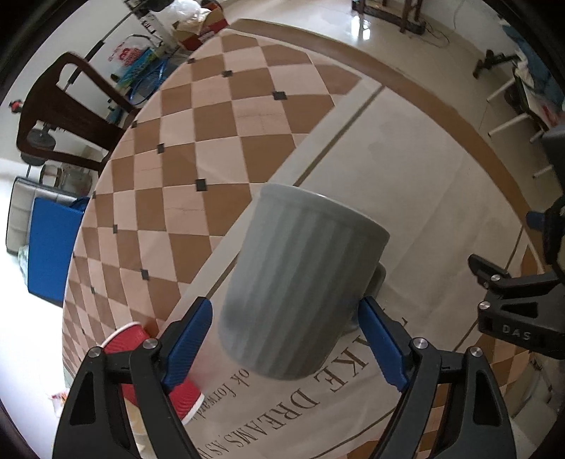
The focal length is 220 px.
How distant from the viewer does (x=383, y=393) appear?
6.34 inches

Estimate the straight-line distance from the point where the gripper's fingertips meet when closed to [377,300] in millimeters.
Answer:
90

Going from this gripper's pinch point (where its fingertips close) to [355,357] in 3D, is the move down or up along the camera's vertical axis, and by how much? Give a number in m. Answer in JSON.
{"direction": "down", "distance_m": 0.073}

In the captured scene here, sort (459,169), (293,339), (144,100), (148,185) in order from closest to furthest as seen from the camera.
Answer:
(293,339)
(459,169)
(148,185)
(144,100)

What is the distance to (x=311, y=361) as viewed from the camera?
0.110 metres

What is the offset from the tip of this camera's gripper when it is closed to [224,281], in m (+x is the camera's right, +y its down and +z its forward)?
(-0.055, 0.004, 0.063)

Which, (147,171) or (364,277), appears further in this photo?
(147,171)

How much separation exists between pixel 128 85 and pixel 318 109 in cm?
176.2

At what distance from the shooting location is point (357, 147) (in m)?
0.175

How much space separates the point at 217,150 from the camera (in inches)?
7.85

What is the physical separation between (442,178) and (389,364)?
0.577 feet

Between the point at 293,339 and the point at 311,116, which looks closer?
the point at 293,339

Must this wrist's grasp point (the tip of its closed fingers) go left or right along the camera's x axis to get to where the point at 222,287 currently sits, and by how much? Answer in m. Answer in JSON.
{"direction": "left", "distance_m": 0.057}

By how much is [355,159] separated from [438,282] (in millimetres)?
135

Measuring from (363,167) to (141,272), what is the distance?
26.2cm

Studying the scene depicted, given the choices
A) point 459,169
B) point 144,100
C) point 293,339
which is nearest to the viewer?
point 293,339

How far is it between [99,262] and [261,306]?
0.954ft

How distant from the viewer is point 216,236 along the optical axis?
19.6 cm

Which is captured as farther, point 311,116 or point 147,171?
point 147,171

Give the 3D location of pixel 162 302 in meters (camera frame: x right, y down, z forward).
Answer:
(-0.135, 0.069, 0.207)

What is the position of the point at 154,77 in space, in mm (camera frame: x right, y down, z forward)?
(-859, -1078, 939)

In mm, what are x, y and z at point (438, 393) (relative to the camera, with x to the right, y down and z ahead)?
(172, 170, 148)

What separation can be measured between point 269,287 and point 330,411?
17.7 cm

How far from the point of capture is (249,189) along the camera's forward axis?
0.192 metres

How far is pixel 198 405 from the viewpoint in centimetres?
16.2

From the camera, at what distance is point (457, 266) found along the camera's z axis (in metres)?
0.154

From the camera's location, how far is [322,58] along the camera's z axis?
0.182 meters
